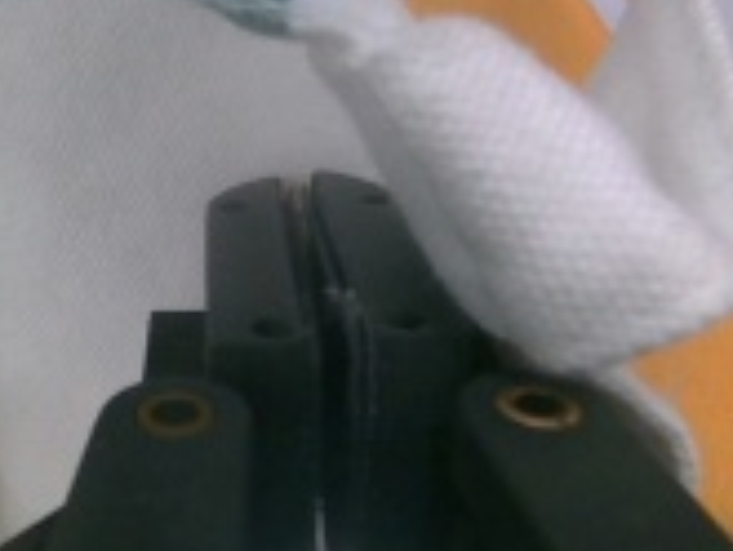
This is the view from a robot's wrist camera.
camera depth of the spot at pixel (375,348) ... 7.8 centimetres
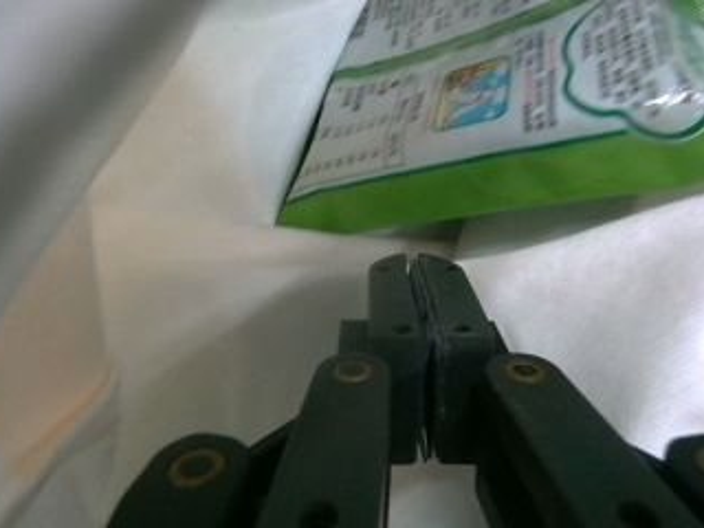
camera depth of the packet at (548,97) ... 12.1 centimetres
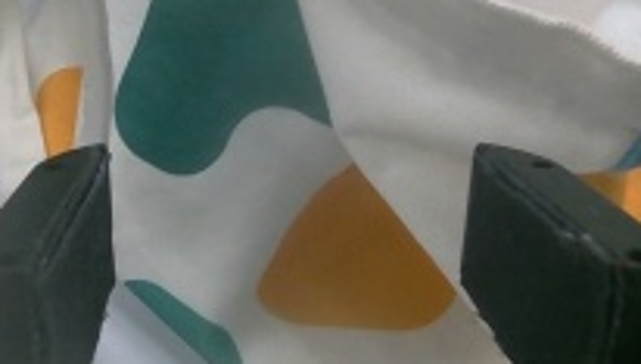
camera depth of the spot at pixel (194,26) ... 23.5 centimetres
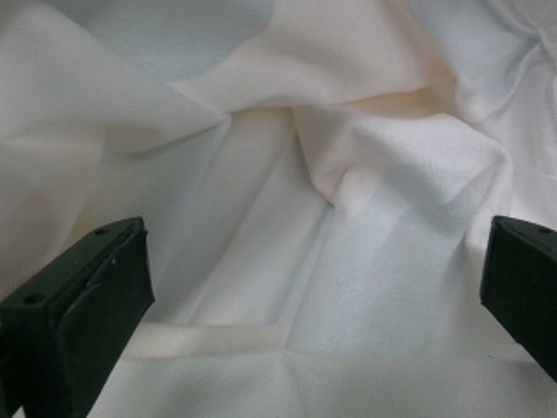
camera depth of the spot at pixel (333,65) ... 17.2 centimetres
